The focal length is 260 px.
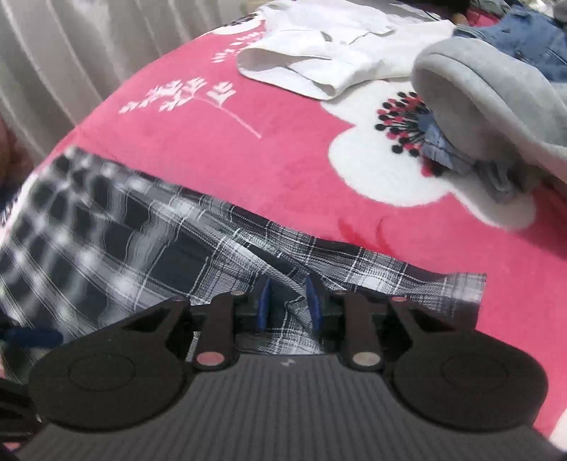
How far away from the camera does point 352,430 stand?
38 millimetres

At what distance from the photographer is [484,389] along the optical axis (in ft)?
0.134

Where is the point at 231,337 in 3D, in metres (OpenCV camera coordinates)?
(-0.016, 0.027, 0.070)

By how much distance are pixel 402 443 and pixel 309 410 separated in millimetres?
19

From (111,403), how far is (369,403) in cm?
5.4

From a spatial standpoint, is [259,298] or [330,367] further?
[259,298]

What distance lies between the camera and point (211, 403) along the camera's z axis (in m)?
0.045

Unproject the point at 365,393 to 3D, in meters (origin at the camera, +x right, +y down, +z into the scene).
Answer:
(0.016, 0.032, 0.048)

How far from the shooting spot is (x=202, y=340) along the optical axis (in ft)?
0.220

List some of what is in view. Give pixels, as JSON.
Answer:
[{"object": "folded white garment", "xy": [319, 60]}, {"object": "plaid garment", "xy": [142, 248]}, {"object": "blanket", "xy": [248, 160]}, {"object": "grey garment", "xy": [478, 89]}, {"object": "pale curtain", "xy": [53, 53]}]

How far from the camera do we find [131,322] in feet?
0.231

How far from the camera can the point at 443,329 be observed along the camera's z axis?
2.75 inches

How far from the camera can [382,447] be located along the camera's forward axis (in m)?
0.034

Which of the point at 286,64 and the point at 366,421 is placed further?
the point at 286,64

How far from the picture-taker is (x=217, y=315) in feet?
0.272

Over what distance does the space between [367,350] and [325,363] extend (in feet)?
0.040

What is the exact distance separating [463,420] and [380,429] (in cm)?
1.8

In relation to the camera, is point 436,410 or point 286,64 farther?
point 286,64
